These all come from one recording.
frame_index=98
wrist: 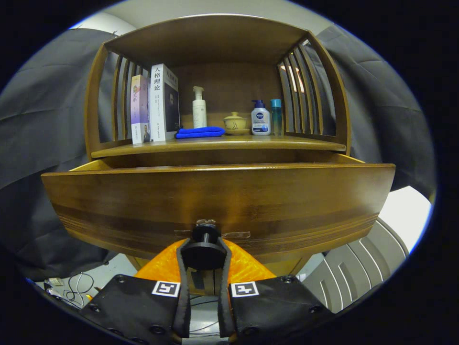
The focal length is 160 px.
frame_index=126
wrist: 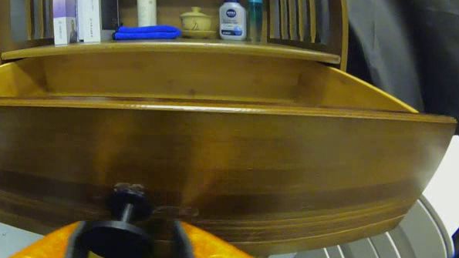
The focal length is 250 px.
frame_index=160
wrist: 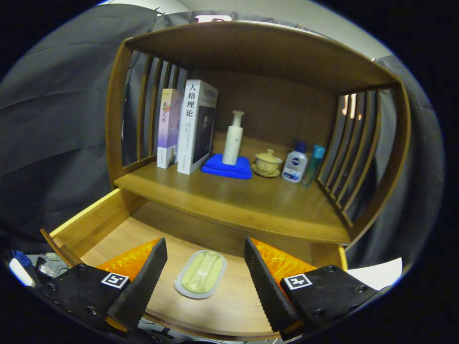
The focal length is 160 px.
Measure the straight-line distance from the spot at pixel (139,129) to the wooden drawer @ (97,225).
About 27.4 centimeters

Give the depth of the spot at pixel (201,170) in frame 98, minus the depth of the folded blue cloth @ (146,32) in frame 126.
-32.4 centimeters

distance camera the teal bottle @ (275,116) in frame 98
About 45.1 centimeters

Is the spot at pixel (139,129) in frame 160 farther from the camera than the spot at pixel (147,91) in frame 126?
No

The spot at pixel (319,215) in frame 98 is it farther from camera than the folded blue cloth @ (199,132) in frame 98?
No

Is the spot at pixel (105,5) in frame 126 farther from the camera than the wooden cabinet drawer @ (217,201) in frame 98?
Yes

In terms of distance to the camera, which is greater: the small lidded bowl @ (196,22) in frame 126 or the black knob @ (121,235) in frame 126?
The small lidded bowl

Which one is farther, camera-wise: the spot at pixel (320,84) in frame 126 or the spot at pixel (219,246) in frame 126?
The spot at pixel (320,84) in frame 126

